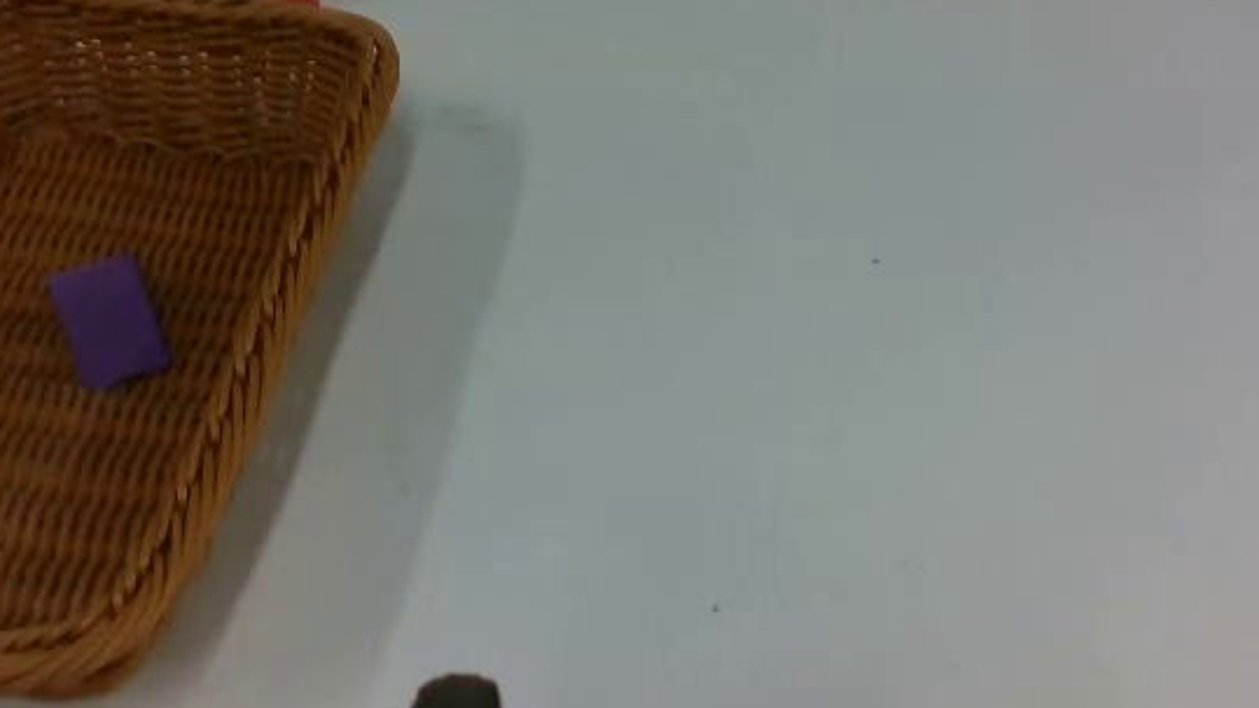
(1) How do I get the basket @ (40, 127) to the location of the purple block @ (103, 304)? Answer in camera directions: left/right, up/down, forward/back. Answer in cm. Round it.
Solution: right by 5 centimeters, down by 8 centimeters, back by 9 centimeters
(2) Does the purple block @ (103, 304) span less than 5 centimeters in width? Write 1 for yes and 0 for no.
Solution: 1
